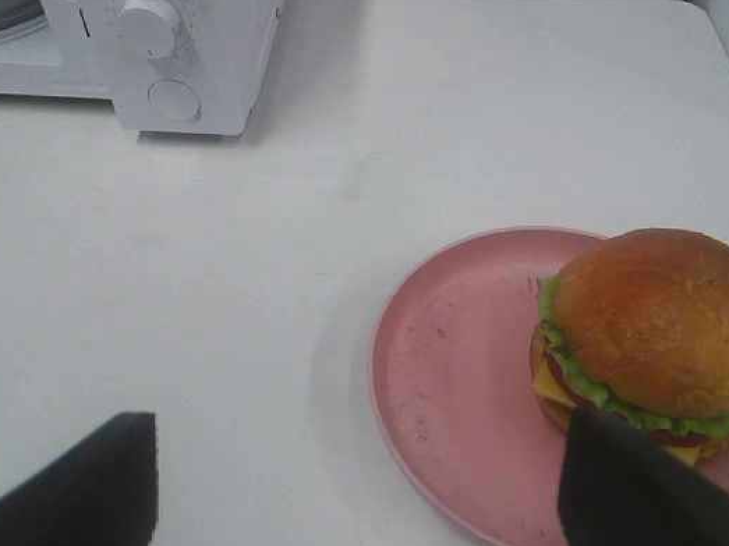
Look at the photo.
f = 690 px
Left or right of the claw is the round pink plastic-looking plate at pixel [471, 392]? right
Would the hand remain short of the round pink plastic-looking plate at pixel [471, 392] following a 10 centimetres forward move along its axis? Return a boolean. True
